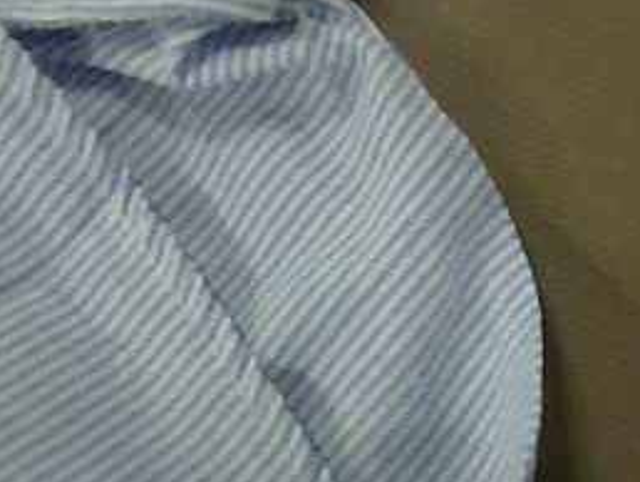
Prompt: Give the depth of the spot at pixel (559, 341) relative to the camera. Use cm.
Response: About 18.6 cm from the camera.

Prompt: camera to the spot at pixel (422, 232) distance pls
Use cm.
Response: I'd estimate 18.3 cm.

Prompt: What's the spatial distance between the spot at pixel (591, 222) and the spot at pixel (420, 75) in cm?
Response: 3.9 cm

